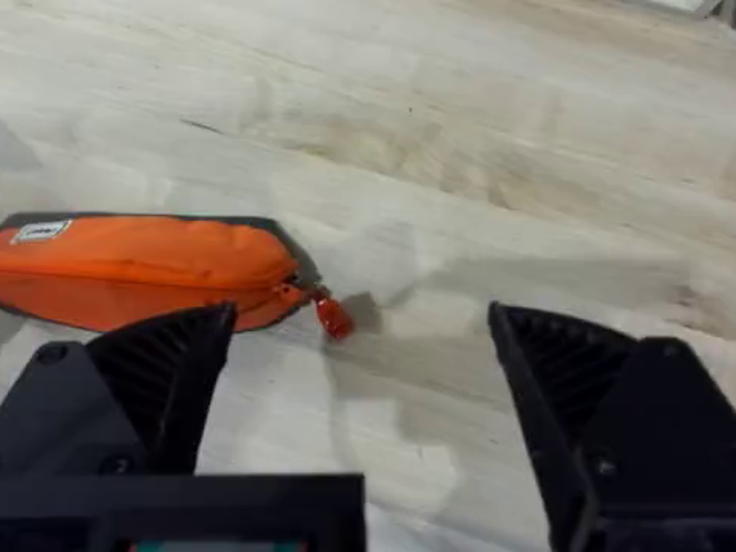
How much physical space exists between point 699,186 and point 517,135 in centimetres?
12.8

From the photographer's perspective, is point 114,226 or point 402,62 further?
point 402,62

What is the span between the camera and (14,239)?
36.7 cm

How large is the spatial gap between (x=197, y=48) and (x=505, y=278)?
28.5 cm

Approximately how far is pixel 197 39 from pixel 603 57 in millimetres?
296

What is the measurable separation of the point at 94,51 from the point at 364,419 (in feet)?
1.13

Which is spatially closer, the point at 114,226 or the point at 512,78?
the point at 114,226

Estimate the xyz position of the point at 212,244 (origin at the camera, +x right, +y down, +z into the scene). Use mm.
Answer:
(-100, -20, 359)

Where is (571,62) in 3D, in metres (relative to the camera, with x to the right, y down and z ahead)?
(0.143, -0.151, 0.396)

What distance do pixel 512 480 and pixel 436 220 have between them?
0.621 feet

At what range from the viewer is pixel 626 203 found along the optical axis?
0.39 metres

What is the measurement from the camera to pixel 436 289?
400 mm

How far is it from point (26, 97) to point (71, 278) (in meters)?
0.18

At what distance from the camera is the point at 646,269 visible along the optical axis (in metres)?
0.39

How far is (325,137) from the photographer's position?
1.340 feet

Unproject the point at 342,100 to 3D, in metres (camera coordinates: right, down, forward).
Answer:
(-0.019, -0.129, 0.408)

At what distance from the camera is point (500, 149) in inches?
15.70

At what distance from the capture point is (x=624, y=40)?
39.4cm

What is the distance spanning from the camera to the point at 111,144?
0.42 meters

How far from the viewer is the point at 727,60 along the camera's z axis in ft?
1.28
